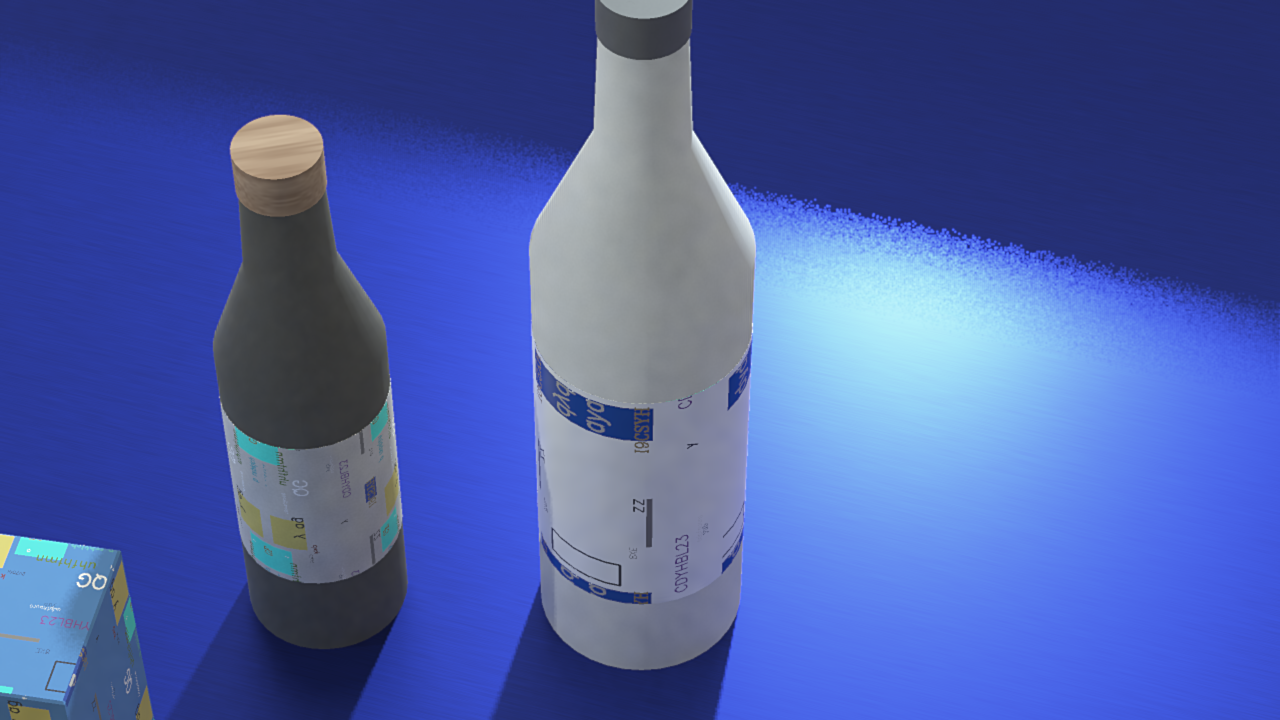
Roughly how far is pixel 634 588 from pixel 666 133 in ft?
0.67

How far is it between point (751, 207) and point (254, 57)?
0.780ft

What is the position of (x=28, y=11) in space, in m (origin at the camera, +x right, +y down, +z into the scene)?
(-0.276, -0.157, 1.379)

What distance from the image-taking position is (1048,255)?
127.9 cm

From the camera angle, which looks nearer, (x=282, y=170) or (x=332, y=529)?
(x=282, y=170)

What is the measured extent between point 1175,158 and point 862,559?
0.866ft

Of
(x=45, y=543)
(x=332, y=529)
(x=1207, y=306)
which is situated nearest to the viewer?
(x=45, y=543)

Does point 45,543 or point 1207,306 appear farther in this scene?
point 1207,306

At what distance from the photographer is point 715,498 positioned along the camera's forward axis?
3.533 feet

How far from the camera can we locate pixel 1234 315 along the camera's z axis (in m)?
1.26

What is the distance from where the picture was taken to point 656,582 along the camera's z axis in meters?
1.10

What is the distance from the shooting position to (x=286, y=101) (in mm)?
1340

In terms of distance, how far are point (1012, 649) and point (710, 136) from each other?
0.972 feet

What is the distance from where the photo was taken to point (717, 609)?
112.8 cm

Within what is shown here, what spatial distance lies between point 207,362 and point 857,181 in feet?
0.94

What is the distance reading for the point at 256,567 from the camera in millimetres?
1121

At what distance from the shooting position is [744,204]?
129.8 cm

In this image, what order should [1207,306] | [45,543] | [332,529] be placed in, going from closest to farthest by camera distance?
[45,543]
[332,529]
[1207,306]

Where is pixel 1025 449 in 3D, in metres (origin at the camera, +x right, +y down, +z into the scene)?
(0.152, 0.035, 1.207)

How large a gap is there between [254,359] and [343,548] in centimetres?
9.8

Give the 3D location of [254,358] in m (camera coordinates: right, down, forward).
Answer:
(-0.130, -0.001, 1.034)

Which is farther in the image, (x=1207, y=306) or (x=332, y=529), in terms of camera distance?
(x=1207, y=306)

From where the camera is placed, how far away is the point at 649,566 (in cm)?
108.9
